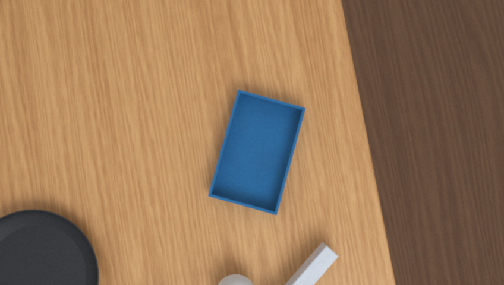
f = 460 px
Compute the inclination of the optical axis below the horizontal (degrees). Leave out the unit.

86

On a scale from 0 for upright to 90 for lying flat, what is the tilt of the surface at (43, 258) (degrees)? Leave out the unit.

90

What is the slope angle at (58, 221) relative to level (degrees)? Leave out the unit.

32

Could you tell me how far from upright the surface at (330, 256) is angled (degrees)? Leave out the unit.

90

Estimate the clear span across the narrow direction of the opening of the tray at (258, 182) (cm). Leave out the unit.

7.1

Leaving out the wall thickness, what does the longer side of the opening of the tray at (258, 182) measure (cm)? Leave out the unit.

11.5

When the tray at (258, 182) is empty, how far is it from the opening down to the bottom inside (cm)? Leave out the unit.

1.6

